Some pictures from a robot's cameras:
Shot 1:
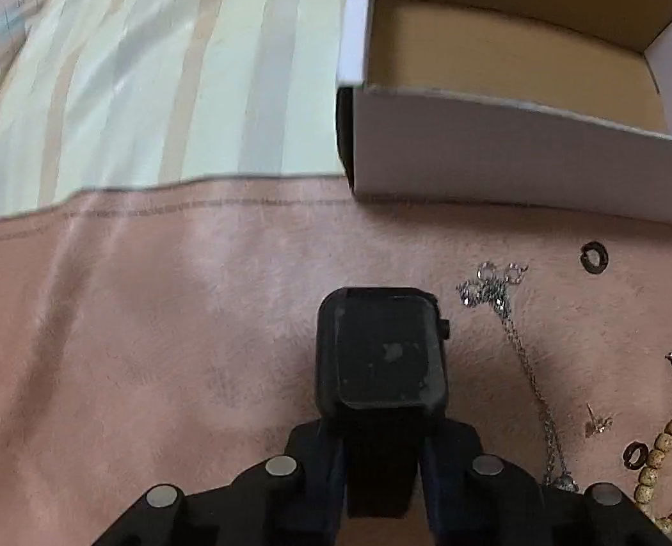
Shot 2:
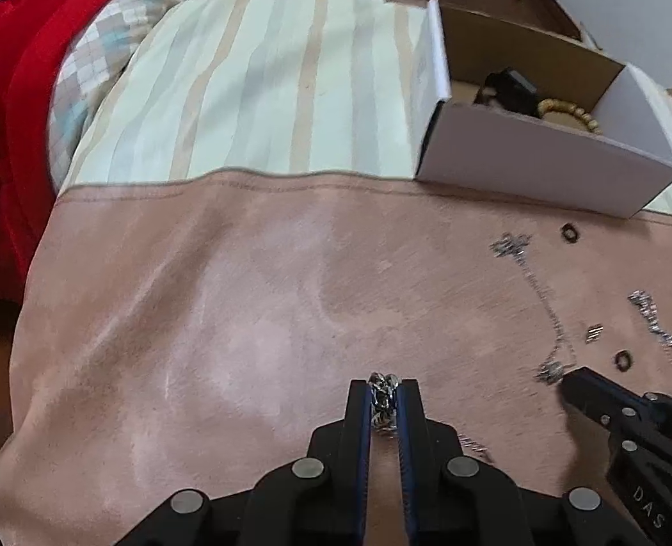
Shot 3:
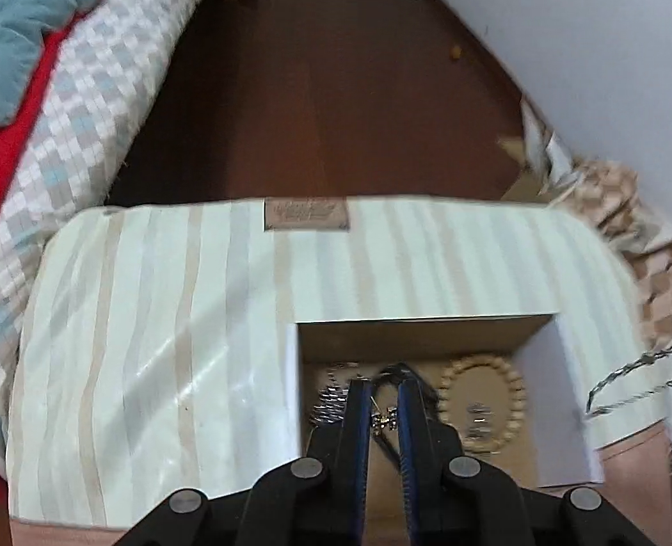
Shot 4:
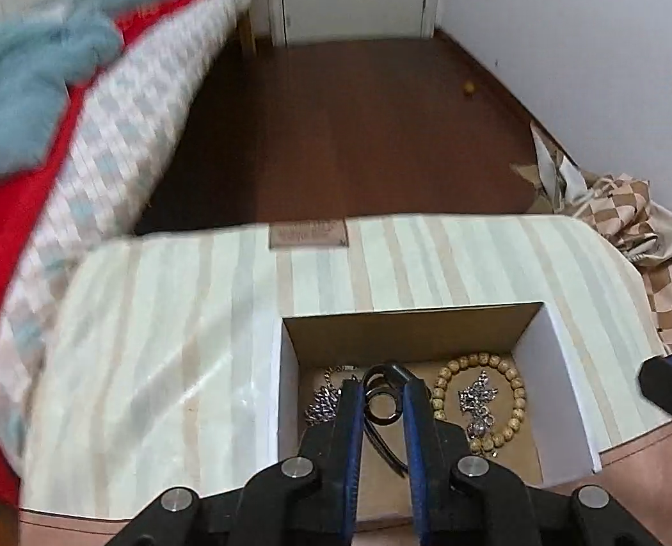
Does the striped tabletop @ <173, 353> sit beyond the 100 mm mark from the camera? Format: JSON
{"result": true}
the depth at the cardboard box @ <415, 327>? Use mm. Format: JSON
{"result_mm": 247}
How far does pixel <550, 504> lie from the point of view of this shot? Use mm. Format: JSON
{"result_mm": 59}
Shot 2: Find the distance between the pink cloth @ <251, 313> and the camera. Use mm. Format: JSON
{"result_mm": 197}
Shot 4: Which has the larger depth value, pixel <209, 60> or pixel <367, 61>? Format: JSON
{"result": "pixel <367, 61>"}
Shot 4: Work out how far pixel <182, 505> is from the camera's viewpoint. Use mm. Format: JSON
{"result_mm": 60}
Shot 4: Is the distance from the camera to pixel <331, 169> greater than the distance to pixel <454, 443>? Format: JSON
{"result": true}
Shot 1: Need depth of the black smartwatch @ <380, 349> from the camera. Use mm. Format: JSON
{"result_mm": 93}
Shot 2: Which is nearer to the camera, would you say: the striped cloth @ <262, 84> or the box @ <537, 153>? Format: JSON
{"result": "box"}
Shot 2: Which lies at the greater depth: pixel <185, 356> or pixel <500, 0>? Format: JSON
{"result": "pixel <500, 0>"}
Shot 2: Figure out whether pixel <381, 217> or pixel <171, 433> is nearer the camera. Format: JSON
{"result": "pixel <171, 433>"}
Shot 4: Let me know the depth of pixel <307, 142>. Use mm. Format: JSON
{"result_mm": 1257}
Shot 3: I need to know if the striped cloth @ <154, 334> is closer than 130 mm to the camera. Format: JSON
{"result": false}
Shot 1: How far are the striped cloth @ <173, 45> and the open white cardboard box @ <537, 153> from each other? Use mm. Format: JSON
{"result_mm": 177}
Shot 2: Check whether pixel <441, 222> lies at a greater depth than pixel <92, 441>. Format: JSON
{"result": true}
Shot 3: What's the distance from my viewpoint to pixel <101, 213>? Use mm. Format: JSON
{"result_mm": 330}
